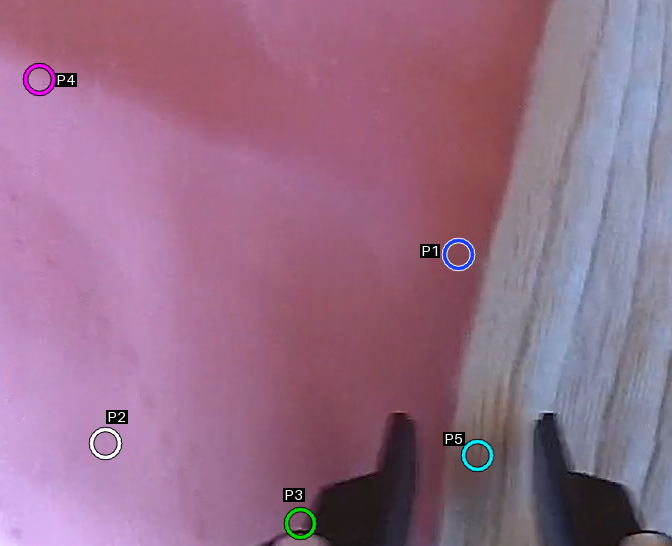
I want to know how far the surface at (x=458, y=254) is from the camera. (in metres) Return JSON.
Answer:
{"answer_m": 0.167}
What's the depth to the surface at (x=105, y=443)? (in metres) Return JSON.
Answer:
{"answer_m": 0.123}
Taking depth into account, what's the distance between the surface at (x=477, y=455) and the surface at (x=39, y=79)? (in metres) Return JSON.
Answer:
{"answer_m": 0.151}
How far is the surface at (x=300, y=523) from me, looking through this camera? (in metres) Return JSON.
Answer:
{"answer_m": 0.127}
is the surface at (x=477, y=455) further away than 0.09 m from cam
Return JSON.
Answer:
{"answer": true}
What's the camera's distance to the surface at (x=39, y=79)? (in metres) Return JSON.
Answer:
{"answer_m": 0.152}
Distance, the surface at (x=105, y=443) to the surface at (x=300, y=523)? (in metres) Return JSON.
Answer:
{"answer_m": 0.046}
